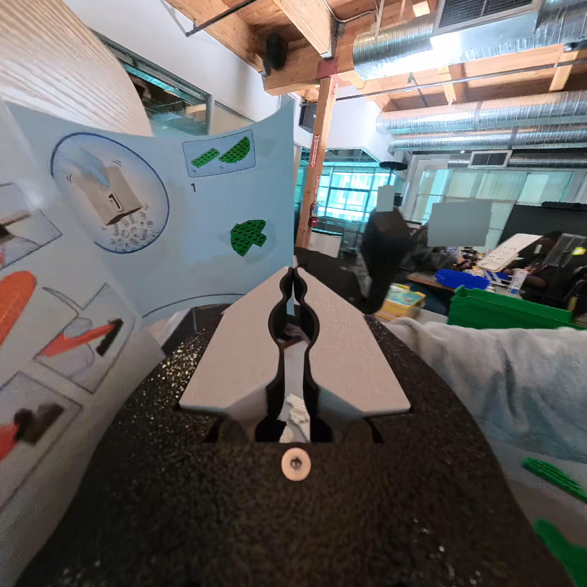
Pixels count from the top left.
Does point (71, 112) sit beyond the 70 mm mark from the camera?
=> Yes
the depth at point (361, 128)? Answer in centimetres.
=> 457.5
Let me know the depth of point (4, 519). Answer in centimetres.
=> 6.4
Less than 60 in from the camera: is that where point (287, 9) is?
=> No
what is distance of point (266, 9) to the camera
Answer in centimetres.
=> 319.0
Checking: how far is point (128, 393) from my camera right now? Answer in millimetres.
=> 101
